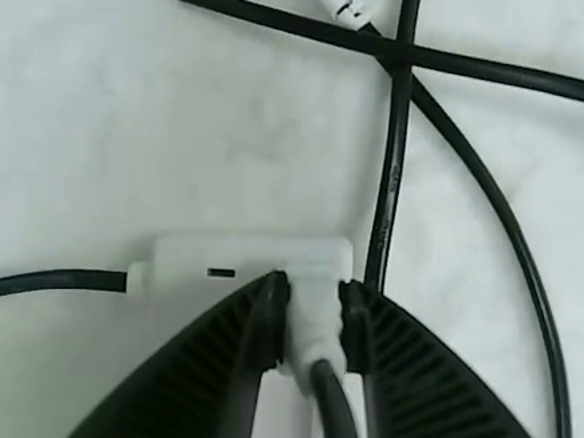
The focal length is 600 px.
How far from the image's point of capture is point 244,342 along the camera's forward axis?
11.2cm

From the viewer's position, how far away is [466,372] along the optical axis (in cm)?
10.1

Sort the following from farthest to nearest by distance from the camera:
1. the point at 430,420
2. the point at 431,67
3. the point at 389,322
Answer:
the point at 431,67 → the point at 389,322 → the point at 430,420

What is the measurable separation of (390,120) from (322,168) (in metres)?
0.021

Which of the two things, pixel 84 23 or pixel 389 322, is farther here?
pixel 84 23

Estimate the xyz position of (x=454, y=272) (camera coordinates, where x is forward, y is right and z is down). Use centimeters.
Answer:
(15.0, 4.1, 1.4)

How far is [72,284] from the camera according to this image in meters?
0.160

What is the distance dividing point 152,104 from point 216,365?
0.081 meters

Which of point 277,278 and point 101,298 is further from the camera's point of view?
point 101,298

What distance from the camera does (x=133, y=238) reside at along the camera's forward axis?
6.29 inches

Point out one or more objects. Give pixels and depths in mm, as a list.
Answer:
- outlet socket [230, 266]: 150 mm
- white plug [314, 322]: 124 mm

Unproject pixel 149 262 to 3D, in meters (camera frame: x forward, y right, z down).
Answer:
(0.155, -0.036, 0.011)

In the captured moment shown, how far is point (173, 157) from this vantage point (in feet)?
0.523

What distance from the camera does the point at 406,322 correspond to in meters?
0.117

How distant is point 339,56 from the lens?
155 millimetres

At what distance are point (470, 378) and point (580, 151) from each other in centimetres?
7.8

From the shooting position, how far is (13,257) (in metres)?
0.163

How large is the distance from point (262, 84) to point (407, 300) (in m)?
0.067
